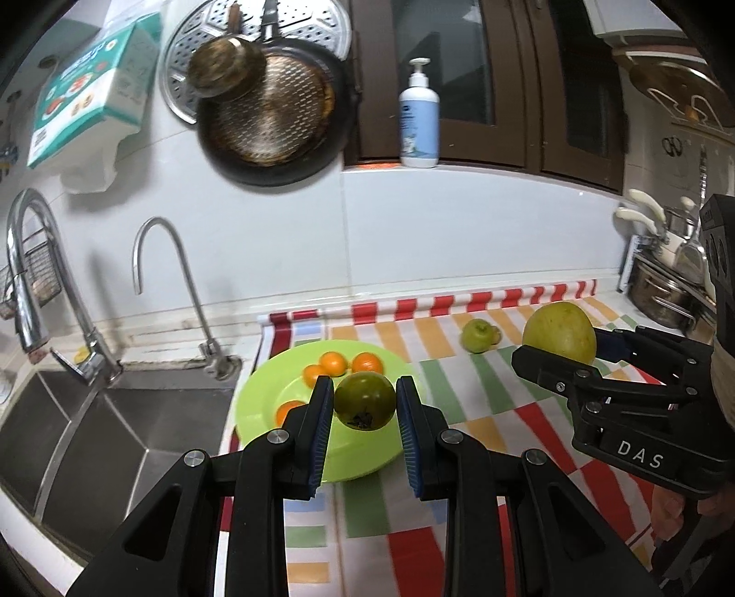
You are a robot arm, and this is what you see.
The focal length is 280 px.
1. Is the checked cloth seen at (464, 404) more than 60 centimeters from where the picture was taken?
No
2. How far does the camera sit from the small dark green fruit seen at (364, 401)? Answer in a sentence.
Looking through the camera, the small dark green fruit seen at (364, 401) is about 11.4 centimeters away.
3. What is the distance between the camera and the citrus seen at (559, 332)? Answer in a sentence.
The camera sees the citrus seen at (559, 332) at a depth of 12.6 centimeters.
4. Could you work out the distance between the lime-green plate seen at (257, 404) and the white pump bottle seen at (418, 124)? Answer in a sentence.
In the real scene, the lime-green plate seen at (257, 404) and the white pump bottle seen at (418, 124) are separated by 44.3 centimeters, point to point.
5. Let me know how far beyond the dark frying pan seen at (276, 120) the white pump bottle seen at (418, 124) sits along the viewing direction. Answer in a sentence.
With the dark frying pan seen at (276, 120) set to zero depth, the white pump bottle seen at (418, 124) sits at 6.8 centimeters.
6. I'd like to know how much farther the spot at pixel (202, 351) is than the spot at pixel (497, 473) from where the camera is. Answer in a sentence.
Measured from the camera, the spot at pixel (202, 351) sits behind the spot at pixel (497, 473) by 28.0 centimeters.
